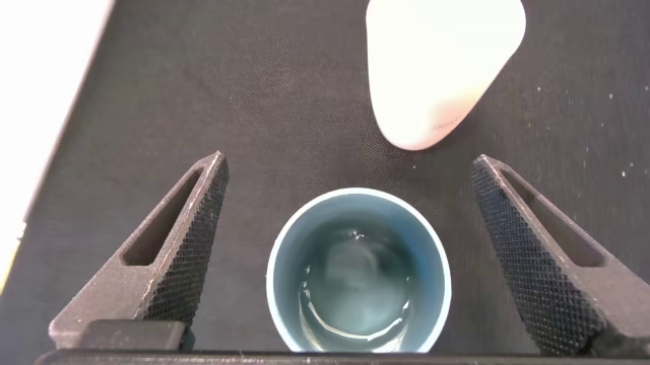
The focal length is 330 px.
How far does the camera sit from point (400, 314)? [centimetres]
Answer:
20.3 cm
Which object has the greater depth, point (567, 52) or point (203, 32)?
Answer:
point (203, 32)
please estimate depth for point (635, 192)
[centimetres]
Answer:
22.1 cm
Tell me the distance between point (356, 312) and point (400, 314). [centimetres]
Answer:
2.7 cm
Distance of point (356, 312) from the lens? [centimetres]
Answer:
20.7 cm
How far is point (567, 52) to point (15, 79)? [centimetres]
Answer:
45.5 cm
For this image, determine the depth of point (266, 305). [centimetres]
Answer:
22.0 cm
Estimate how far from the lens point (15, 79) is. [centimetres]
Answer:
26.8 cm
